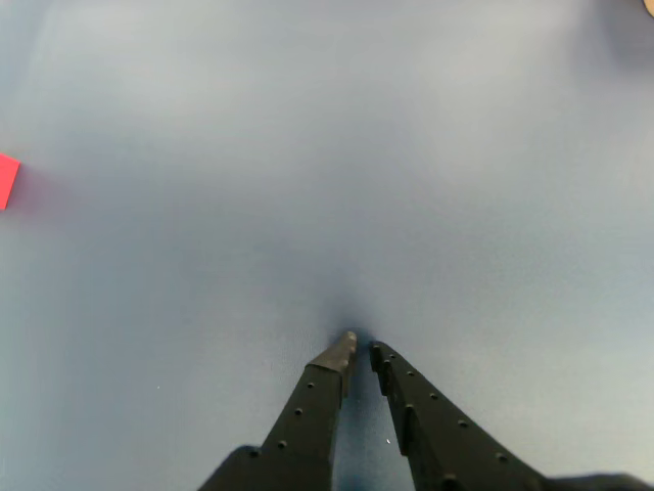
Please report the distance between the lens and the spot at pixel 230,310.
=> around 13.5 centimetres
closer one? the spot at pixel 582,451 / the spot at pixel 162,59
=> the spot at pixel 582,451
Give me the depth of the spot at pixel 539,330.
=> around 12.4 centimetres
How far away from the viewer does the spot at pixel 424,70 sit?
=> around 14.9 centimetres
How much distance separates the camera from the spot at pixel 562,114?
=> around 14.0 centimetres
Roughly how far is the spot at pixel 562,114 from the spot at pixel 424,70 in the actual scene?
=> around 8.1 centimetres
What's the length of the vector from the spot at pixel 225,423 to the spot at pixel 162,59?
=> around 21.9 centimetres
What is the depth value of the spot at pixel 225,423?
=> around 12.6 centimetres
